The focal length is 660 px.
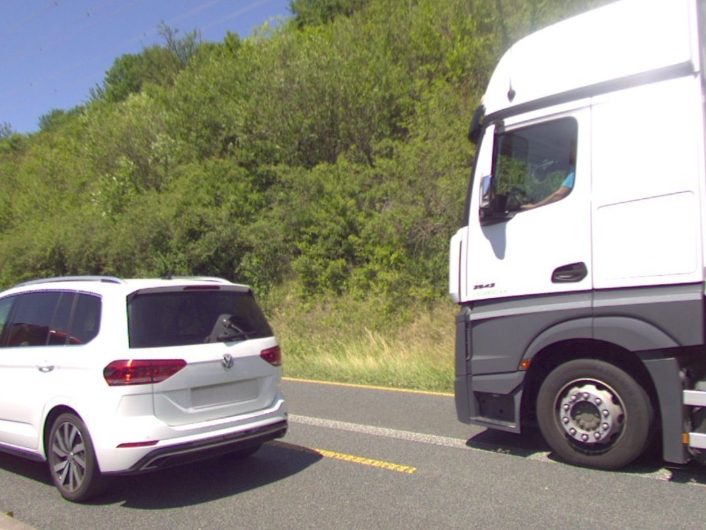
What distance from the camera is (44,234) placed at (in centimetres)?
2331

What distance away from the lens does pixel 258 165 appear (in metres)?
19.8

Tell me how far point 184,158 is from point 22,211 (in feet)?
39.8

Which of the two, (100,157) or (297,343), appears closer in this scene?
(297,343)

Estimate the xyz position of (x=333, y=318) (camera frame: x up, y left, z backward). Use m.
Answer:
(-0.28, 0.11, -3.56)

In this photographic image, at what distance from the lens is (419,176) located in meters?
15.4

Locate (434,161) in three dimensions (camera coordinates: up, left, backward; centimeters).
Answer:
(246, -199, -1639)

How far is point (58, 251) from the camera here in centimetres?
2358

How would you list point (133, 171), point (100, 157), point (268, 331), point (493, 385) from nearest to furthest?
point (268, 331), point (493, 385), point (133, 171), point (100, 157)

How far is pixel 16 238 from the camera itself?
28282 mm

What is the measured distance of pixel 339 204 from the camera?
16434 mm

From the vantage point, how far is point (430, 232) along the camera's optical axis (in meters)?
15.0

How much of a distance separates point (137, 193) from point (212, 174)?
4.99 meters

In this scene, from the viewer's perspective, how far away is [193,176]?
20714 millimetres

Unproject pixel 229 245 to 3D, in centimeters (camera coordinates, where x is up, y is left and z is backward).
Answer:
(54, 359, -1897)

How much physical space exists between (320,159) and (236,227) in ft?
12.2

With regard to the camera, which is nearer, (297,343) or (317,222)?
(297,343)

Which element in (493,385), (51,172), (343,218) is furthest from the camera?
(51,172)

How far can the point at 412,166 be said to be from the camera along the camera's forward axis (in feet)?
51.8

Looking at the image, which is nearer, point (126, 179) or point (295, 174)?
point (295, 174)

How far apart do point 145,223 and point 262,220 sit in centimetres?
388

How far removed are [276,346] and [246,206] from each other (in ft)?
53.8

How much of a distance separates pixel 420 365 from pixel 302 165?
17082 millimetres
